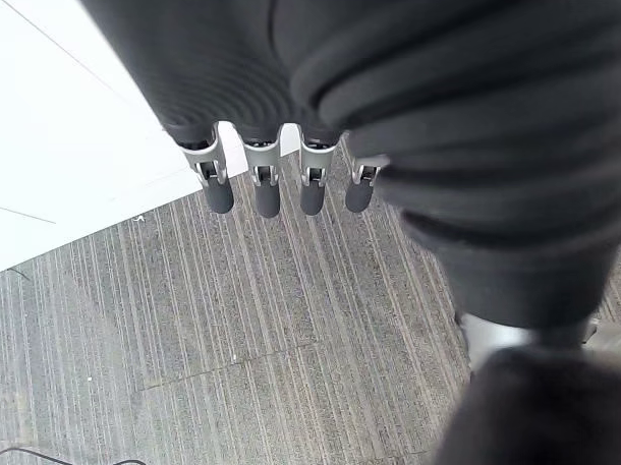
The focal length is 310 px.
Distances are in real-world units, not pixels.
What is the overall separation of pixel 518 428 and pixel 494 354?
0.016 m

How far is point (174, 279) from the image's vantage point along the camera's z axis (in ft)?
2.299

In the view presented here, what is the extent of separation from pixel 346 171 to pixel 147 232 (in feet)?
1.596

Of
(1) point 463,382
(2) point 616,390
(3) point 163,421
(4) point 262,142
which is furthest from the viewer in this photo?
(3) point 163,421

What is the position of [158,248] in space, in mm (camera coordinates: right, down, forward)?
(-352, 38, 724)

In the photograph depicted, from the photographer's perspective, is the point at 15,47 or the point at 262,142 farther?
the point at 15,47

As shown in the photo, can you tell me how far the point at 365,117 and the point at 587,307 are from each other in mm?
62

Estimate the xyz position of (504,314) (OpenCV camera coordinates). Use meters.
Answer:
(0.043, 0.018, 0.067)

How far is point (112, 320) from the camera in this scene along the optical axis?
2.355 feet

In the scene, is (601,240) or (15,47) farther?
(15,47)

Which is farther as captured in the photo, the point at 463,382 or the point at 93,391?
the point at 93,391

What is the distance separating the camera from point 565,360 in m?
0.065

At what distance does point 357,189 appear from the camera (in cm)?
16.5

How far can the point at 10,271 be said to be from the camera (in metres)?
0.813

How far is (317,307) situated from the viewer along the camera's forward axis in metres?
0.617

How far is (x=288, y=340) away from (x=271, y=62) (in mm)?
610

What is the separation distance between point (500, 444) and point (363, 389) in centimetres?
57.6

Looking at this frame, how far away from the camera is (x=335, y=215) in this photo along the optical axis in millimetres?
640

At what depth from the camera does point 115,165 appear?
23.14 inches

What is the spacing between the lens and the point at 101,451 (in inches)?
26.21

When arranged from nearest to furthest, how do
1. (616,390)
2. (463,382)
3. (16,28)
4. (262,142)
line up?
(616,390) → (262,142) → (16,28) → (463,382)

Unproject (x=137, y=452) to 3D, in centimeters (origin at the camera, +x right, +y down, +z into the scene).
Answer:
(-37.1, 47.3, 65.0)
